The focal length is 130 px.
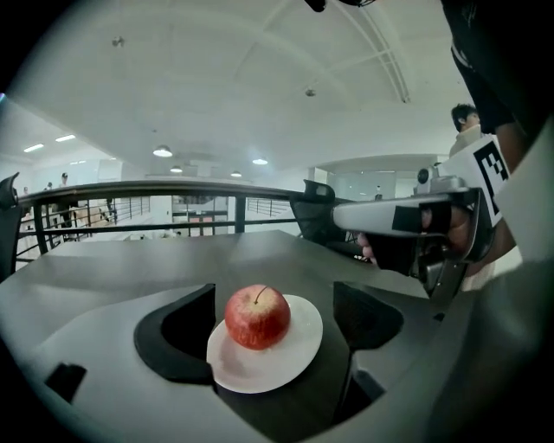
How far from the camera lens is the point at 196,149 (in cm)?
430.8

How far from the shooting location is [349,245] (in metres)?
0.486

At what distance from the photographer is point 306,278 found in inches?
12.07

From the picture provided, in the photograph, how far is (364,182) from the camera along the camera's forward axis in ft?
13.347

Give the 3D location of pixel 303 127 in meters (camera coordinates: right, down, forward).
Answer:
(0.767, -2.950, 3.583)

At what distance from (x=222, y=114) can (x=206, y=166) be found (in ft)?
8.880

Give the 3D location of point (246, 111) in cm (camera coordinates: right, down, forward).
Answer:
(-88.5, -297.2, 287.0)

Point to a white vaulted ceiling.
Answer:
(259, 78)

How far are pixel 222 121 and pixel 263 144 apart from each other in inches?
71.03

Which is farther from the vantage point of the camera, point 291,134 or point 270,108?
point 291,134

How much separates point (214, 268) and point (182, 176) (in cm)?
642.6

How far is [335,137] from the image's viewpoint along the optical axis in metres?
2.988

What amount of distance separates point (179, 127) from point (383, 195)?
22.553ft

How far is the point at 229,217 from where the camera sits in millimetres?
7005

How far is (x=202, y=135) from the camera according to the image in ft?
11.795

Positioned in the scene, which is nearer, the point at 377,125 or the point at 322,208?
the point at 322,208

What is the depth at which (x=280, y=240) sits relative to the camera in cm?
61.4

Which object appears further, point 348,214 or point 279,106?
point 279,106
